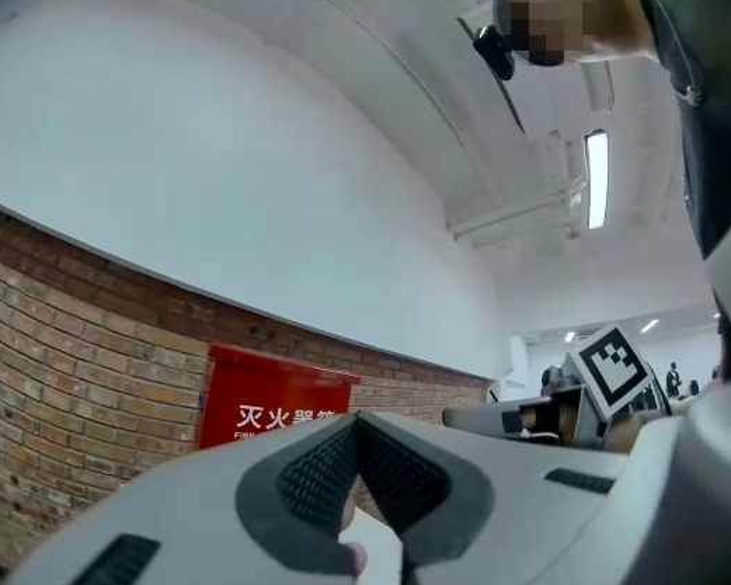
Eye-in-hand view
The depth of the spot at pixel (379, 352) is 121.6 cm.
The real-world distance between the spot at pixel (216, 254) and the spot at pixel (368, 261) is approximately 72.6 cm.
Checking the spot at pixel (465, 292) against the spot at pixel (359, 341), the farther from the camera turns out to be the spot at pixel (465, 292).
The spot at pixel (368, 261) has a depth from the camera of 112.4 cm.
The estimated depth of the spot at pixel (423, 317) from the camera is 144.0 cm.
